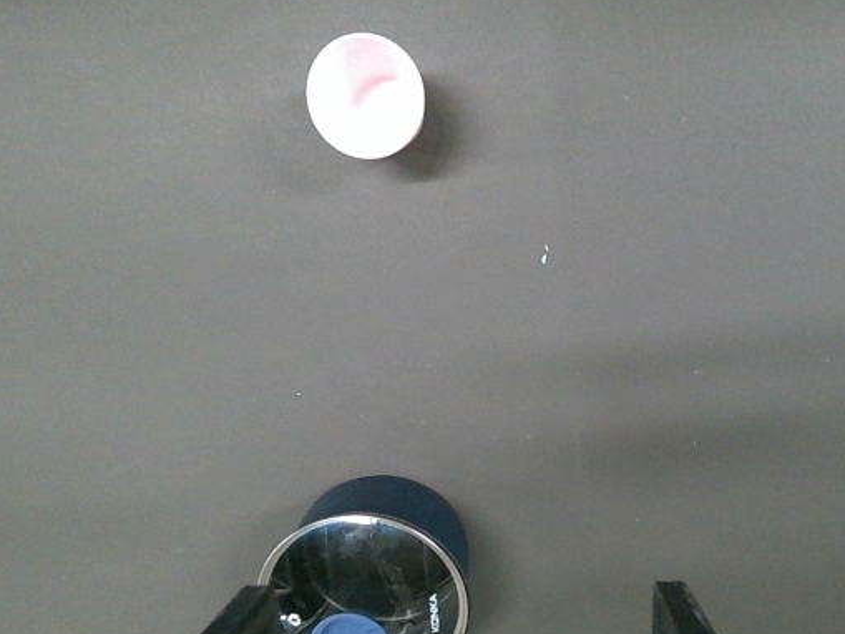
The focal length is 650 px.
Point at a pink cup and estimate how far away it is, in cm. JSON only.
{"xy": [366, 98], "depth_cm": 46.8}
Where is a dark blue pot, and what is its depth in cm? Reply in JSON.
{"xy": [374, 583], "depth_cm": 51.8}
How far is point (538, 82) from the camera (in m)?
0.487
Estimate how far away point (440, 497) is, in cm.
58.6
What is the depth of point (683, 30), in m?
0.477
